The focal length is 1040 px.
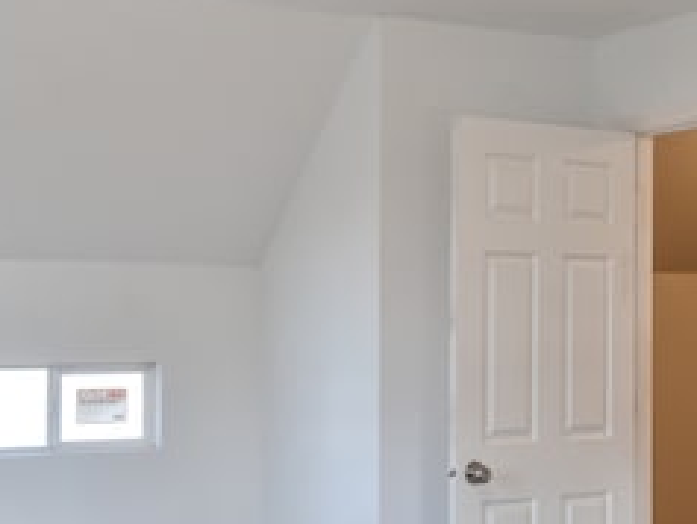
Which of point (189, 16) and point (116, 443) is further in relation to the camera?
point (116, 443)

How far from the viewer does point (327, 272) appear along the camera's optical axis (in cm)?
394

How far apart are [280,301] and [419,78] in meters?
1.13

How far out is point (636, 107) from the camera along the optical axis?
3939 millimetres

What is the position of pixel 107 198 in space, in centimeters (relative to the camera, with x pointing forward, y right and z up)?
(388, -92, 24)

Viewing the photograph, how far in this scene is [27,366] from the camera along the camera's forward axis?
400cm

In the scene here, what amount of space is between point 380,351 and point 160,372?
1108 millimetres

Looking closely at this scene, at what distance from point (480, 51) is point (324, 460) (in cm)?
163

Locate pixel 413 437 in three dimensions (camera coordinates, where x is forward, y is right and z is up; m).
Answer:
(3.66, 0.22, -0.62)

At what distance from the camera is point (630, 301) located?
12.8 ft

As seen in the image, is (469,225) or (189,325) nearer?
(469,225)

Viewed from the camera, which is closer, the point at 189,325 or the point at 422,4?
the point at 422,4

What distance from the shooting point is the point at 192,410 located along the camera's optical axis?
4294 millimetres

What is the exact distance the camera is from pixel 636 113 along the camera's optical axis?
3.93 meters

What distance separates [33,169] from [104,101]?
1.22ft

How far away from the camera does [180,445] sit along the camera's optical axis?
14.0 ft

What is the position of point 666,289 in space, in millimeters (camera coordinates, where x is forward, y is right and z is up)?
(5577, 1636, -150)

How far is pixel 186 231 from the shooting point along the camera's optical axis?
4159 mm

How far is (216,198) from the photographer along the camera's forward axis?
4073 mm

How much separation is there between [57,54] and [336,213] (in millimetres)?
1170

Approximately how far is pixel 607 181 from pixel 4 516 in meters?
2.60
